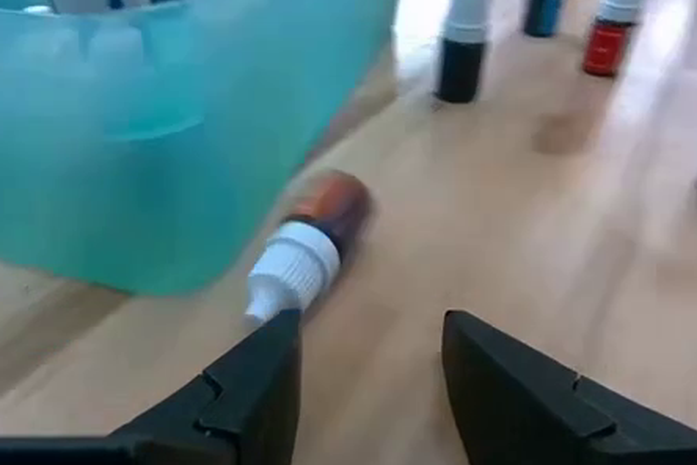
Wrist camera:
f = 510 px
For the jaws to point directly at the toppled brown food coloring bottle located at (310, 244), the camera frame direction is up.
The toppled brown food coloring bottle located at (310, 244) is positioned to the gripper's left.
